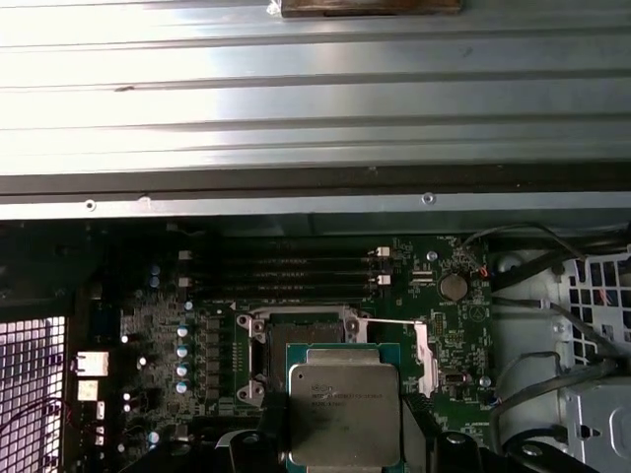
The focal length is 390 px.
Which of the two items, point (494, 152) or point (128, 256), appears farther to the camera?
point (494, 152)

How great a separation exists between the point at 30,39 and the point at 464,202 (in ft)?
1.368

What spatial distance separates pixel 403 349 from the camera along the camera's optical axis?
29.3cm

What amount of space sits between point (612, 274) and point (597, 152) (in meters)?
0.135

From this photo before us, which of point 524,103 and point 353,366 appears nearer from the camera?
point 353,366

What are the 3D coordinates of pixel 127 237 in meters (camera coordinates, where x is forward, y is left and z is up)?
(0.291, 0.141, 0.003)

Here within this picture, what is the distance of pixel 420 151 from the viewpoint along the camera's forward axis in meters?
0.337

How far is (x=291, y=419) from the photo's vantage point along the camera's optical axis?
13.8 cm

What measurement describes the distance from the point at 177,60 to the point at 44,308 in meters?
0.236

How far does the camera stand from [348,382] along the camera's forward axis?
5.50 inches

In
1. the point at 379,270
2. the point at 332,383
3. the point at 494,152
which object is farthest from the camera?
the point at 494,152

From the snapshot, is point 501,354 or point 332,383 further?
point 501,354

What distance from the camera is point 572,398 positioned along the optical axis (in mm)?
214

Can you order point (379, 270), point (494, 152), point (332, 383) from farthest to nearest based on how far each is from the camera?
point (494, 152) > point (379, 270) > point (332, 383)

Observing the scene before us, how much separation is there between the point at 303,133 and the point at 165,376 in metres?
0.228

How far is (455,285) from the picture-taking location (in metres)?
0.293

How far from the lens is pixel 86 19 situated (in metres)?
0.356

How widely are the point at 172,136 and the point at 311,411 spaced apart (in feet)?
0.932

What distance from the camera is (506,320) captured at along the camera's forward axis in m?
0.309

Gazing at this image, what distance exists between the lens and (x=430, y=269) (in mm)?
300

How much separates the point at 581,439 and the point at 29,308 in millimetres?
322

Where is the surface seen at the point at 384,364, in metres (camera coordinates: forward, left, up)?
(0.141, -0.025, -0.044)

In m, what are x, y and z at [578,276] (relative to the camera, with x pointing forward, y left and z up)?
(0.289, -0.197, -0.026)
